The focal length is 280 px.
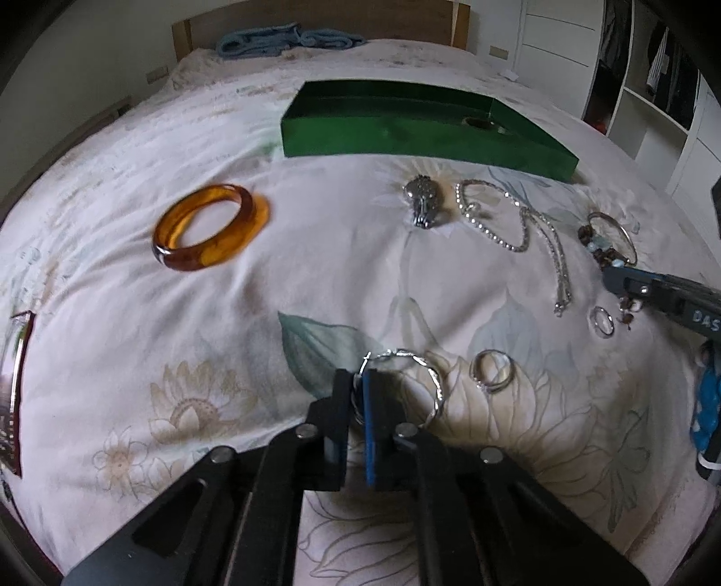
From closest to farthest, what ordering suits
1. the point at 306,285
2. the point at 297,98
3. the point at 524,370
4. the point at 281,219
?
the point at 524,370
the point at 306,285
the point at 281,219
the point at 297,98

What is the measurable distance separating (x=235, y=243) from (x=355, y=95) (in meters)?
0.33

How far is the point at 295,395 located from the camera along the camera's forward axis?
0.10m

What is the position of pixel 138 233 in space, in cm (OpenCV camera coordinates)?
(-16.6, -5.3, 15.7)

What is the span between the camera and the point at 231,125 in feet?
0.88

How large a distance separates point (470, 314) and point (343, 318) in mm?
58

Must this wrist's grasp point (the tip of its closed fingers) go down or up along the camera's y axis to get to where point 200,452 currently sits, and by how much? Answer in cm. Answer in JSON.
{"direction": "down", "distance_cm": 2.5}

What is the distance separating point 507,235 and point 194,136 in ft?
1.20

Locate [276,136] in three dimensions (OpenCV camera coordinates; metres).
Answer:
(-0.079, -0.164, 0.229)

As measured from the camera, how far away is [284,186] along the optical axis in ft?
0.58

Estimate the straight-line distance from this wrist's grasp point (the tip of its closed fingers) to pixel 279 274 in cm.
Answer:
6.3

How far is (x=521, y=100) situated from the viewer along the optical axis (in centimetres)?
48.5

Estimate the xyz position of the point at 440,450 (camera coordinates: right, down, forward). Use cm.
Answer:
(2.4, 4.1, 6.8)

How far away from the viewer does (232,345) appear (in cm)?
11.3

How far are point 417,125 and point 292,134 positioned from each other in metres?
0.10

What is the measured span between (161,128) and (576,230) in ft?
2.04

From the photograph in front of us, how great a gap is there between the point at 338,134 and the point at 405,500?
0.23 m

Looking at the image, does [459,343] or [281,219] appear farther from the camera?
[281,219]

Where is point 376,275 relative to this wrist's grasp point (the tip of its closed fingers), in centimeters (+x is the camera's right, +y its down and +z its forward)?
(1.0, -4.8, 0.3)

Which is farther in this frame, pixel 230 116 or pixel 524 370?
pixel 230 116

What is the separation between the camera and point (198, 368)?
10.7 centimetres

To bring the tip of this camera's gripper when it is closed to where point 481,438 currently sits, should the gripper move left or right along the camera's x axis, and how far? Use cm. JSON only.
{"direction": "right", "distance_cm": 4.8}

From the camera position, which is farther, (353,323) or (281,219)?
(281,219)

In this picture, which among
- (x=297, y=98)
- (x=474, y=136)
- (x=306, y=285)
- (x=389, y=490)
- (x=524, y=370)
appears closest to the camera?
(x=389, y=490)

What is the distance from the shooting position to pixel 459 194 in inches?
6.91

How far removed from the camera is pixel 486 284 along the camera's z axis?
0.13 meters

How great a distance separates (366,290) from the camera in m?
0.13
